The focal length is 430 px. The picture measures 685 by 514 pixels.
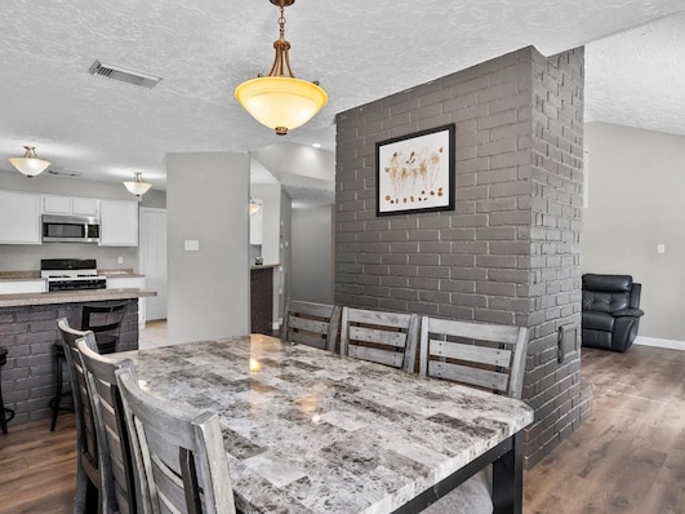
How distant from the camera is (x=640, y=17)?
2.09 metres

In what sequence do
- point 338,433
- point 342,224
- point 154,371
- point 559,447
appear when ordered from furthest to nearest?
point 342,224
point 559,447
point 154,371
point 338,433

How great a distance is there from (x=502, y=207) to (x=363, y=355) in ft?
3.84

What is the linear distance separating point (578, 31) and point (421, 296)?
1.68 m

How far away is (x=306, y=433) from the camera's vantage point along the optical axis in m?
1.11

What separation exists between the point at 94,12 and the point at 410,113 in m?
1.89

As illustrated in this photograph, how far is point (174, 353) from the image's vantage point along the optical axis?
196 centimetres

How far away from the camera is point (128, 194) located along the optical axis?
695cm

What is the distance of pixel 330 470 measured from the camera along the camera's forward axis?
3.02ft

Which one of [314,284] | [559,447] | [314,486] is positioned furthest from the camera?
[314,284]

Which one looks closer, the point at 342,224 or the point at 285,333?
the point at 285,333

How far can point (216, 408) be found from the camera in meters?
1.27

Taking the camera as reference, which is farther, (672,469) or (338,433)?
(672,469)

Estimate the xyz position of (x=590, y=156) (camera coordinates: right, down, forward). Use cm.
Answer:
(346, -140, 616)

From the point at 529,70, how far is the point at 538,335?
145 centimetres

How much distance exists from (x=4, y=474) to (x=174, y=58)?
8.20ft

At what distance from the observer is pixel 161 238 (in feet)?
24.6

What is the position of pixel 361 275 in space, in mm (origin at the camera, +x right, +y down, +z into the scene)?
(145, 144, 3300)

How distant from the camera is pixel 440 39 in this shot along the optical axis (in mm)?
2294

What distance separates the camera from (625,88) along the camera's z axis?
161 inches

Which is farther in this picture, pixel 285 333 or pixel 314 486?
pixel 285 333

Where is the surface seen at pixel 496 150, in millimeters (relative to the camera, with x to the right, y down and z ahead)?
(871, -604, 2491)

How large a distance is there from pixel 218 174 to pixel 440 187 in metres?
2.91
